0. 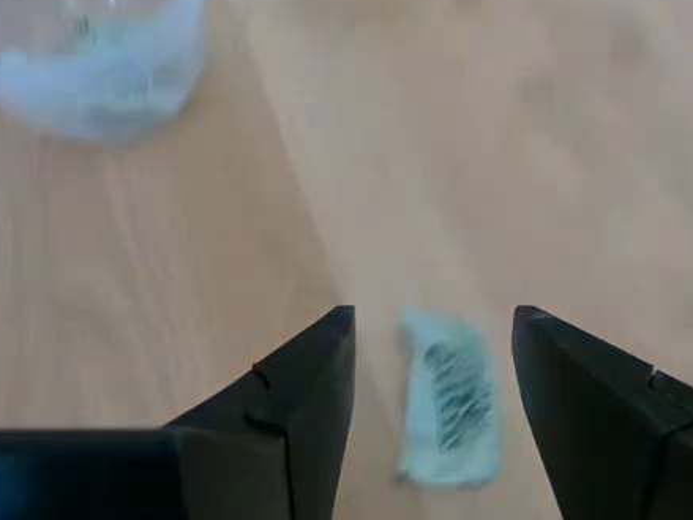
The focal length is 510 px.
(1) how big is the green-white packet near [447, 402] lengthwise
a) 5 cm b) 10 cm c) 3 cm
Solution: a)
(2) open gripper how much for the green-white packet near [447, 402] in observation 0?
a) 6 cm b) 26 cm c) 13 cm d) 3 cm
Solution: d)
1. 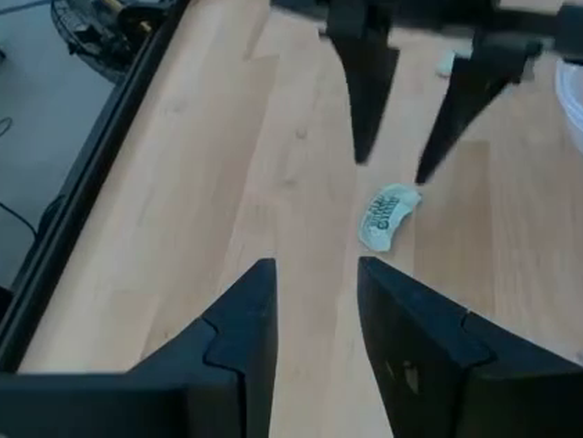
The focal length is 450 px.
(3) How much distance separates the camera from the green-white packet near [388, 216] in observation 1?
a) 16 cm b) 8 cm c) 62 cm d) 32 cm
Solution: d)
